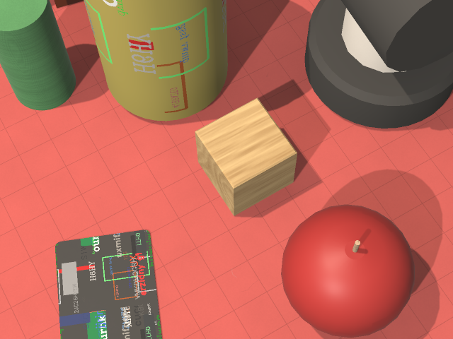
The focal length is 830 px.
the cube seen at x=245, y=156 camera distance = 17.5 in
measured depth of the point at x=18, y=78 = 18.6 in
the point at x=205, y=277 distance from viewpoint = 18.1 in
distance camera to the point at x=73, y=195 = 18.9 in
